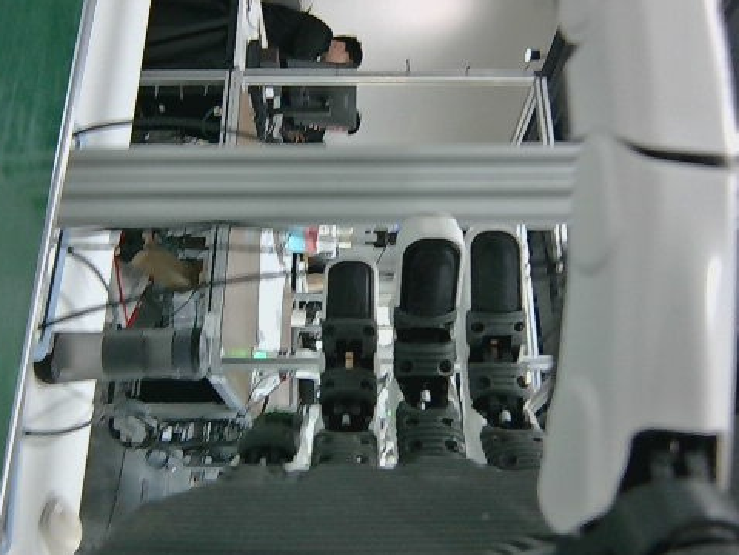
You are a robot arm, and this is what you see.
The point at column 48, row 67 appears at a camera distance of 37.6 centimetres.
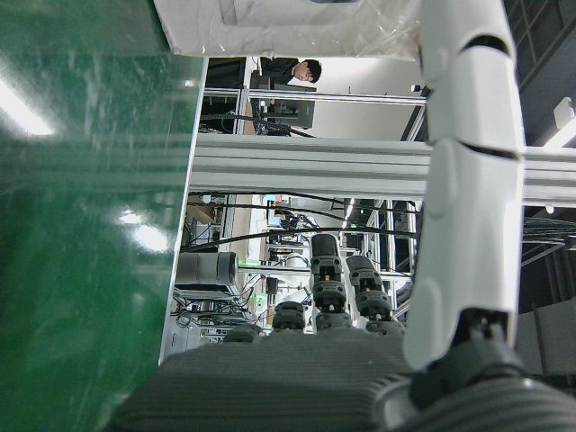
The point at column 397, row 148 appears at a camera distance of 44.6 centimetres.
